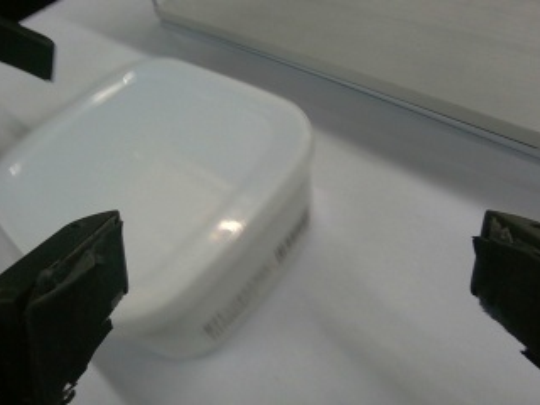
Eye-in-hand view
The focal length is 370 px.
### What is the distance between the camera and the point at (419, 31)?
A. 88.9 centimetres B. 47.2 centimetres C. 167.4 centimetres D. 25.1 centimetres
D

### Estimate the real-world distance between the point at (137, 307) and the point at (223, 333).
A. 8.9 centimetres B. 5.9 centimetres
B

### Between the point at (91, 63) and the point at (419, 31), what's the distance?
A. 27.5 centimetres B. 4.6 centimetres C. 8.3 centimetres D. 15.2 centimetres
A

